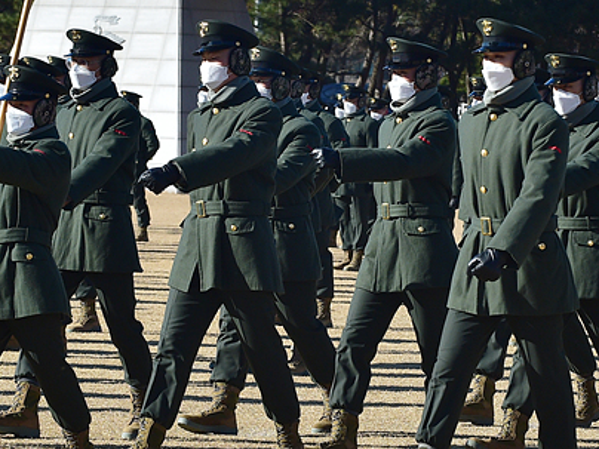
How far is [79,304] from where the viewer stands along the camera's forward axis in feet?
83.3

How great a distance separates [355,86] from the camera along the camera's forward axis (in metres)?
34.8

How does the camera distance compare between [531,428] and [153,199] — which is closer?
[531,428]

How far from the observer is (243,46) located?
14.4 m

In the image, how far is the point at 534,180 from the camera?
12.2m

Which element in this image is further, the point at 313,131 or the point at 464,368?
the point at 313,131

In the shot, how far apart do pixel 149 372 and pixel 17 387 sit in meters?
1.58

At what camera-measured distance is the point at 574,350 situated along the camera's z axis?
16.2 meters

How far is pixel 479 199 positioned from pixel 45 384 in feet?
6.29

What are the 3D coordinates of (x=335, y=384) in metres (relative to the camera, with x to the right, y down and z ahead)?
(0.16, 0.71, 14.54)

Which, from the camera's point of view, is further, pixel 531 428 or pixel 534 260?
pixel 531 428

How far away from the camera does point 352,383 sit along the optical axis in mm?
14452

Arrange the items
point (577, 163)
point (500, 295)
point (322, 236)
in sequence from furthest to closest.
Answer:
point (322, 236), point (577, 163), point (500, 295)

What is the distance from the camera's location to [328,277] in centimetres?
2641

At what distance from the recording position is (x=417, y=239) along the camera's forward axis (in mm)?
14377

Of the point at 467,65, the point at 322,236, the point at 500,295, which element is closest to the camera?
the point at 500,295

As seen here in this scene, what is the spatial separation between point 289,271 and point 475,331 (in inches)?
165

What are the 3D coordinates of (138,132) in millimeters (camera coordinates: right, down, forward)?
(-723, -414, 14829)

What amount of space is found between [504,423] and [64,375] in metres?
2.72

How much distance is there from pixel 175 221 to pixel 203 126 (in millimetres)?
31824

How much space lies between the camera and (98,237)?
1618cm

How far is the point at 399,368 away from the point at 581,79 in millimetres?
5572

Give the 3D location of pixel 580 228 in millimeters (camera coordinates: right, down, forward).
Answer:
(1437, 23, 16811)
